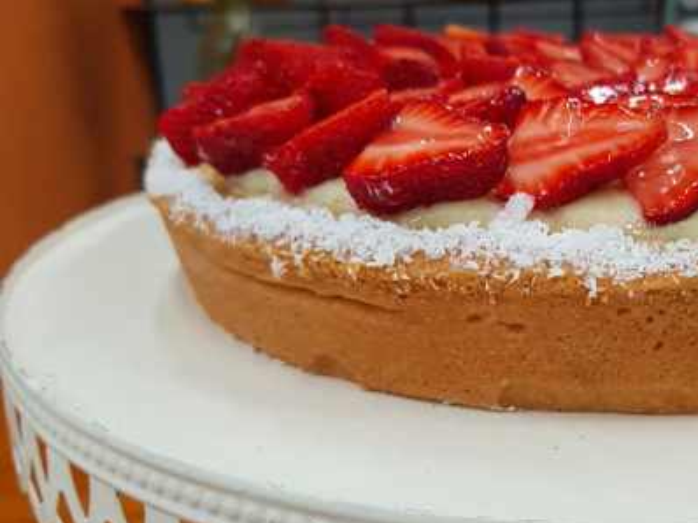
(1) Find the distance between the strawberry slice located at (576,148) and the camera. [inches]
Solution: approximately 12.0 inches
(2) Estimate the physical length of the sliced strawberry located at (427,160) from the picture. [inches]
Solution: approximately 1.4 inches
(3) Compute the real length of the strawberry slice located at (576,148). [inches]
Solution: approximately 1.5 inches
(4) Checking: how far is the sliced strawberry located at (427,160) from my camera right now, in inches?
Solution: approximately 11.9 inches
